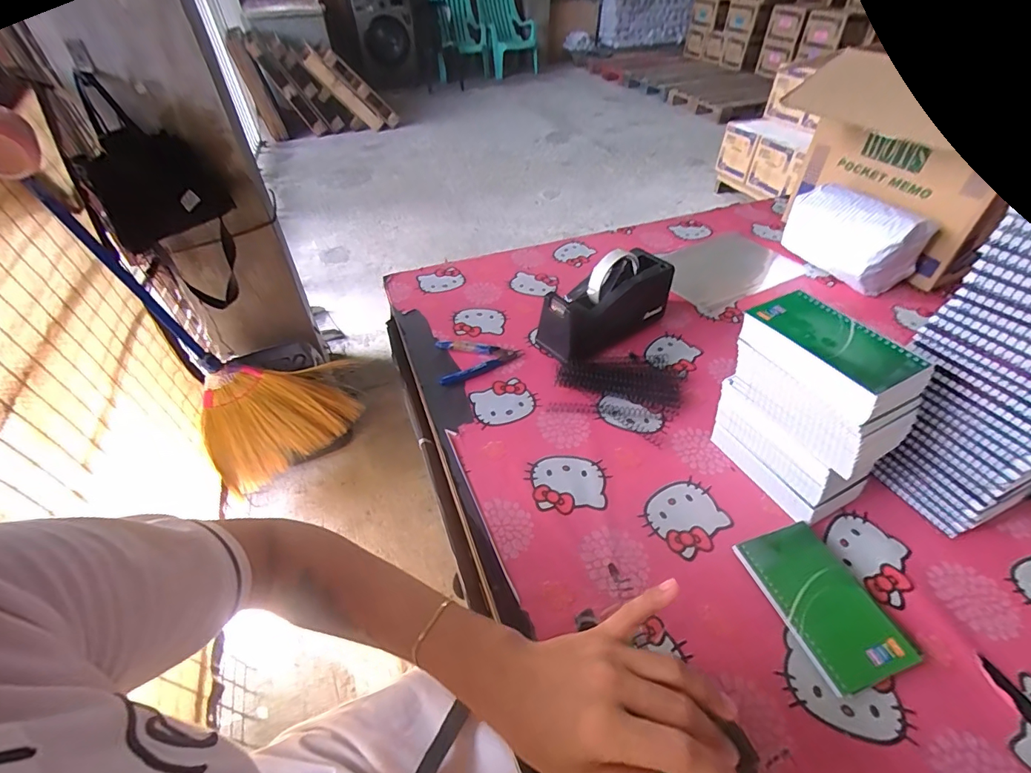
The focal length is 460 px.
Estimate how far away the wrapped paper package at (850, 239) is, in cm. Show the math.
Edge pixels: (789, 215), (916, 264)
Actual size across the line of sight ≈ 22.7 cm
Size in pixels = sqrt((916 - 789)^2 + (264 - 215)^2) = 136 px
Depth = focal length * actual size / size in pixels = 460 * 22.7 / 136 = 76.8 cm
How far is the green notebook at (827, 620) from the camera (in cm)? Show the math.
Edge pixels: (774, 531), (883, 680)
Actual size across the line of sight ≈ 16.3 cm
Size in pixels = sqrt((883 - 774)^2 + (680 - 531)^2) = 185 px
Depth = focal length * actual size / size in pixels = 460 * 16.3 / 185 = 40.5 cm
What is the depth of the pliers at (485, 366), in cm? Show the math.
Edge pixels: (439, 382), (520, 352)
Actual size across the line of sight ≈ 11.8 cm
Size in pixels = sqrt((520 - 439)^2 + (382 - 352)^2) = 86 px
Depth = focal length * actual size / size in pixels = 460 * 11.8 / 86 = 63.1 cm
